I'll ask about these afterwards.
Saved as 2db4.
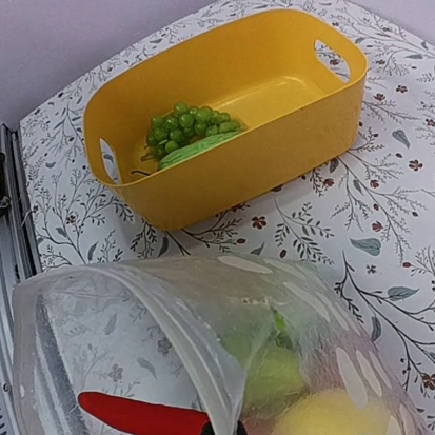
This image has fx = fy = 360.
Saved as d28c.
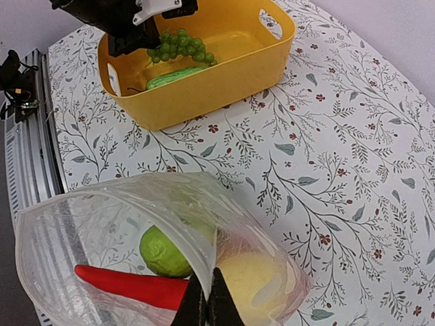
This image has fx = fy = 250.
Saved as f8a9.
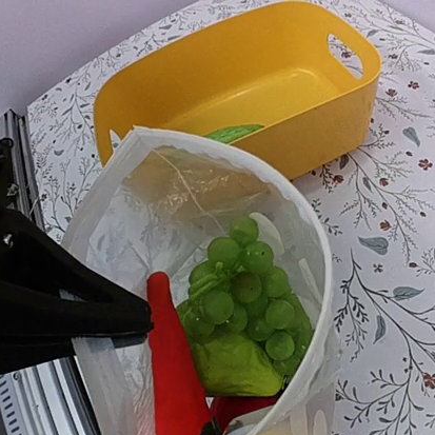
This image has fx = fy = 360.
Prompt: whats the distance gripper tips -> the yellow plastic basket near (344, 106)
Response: 306 mm

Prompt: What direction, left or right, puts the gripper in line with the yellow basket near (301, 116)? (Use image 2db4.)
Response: Right

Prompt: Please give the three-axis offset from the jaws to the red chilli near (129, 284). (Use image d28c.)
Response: Left by 46 mm, down by 42 mm and forward by 22 mm

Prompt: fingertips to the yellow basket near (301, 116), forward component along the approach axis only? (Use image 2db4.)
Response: 268 mm

